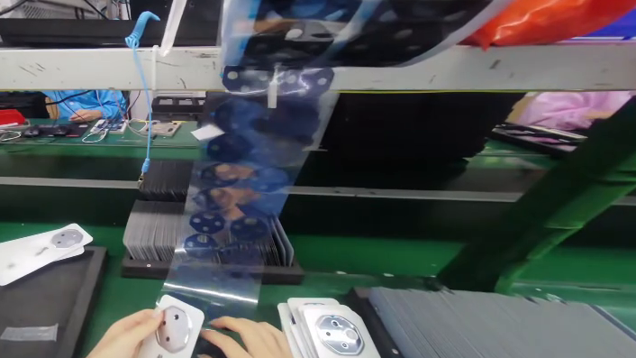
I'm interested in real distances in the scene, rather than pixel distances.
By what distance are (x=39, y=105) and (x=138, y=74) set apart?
1.838 m

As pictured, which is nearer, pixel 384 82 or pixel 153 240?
pixel 384 82

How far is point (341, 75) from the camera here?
323 mm

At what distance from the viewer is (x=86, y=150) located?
883 millimetres

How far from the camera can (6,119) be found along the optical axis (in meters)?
0.789

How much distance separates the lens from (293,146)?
350 millimetres

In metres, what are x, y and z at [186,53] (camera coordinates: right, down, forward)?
(-0.111, -0.160, 0.251)

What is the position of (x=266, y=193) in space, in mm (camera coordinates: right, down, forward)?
(-60, 26, 394)

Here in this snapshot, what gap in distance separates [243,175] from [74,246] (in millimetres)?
356

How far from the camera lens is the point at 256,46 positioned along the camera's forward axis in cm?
18.1

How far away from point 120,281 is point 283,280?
0.905 ft

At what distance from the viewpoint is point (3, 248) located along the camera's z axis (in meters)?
0.336

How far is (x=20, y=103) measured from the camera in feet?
3.807

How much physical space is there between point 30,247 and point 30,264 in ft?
0.166

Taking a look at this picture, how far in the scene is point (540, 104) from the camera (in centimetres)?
204.3

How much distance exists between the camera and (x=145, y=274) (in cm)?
43.3

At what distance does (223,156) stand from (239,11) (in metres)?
0.205

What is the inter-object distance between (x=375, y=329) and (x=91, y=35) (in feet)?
1.958

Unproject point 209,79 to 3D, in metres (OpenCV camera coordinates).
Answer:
(-0.096, -0.134, 0.277)
